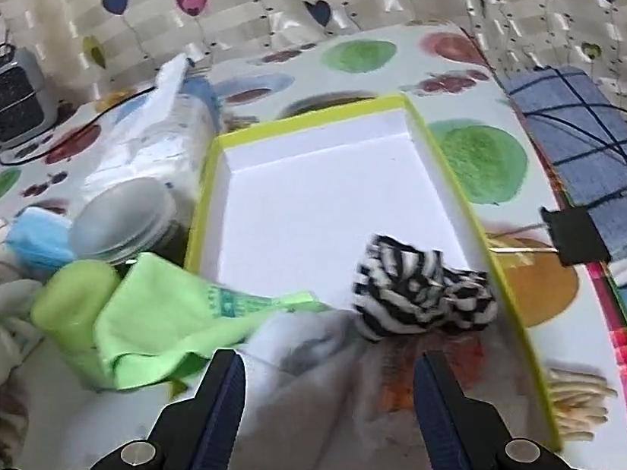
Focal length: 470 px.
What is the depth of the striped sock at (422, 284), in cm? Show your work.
True size ≈ 5.7 cm
Opposite edges: (353, 291), (487, 279)
Size in pixels = √((487 - 353)² + (291 - 279)²) = 135 px
Depth = focal length · true size / size in pixels = 470 · 5.7 / 135 = 19.8 cm
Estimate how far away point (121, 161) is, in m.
0.290
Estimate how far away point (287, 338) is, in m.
0.174
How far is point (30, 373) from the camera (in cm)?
25.5
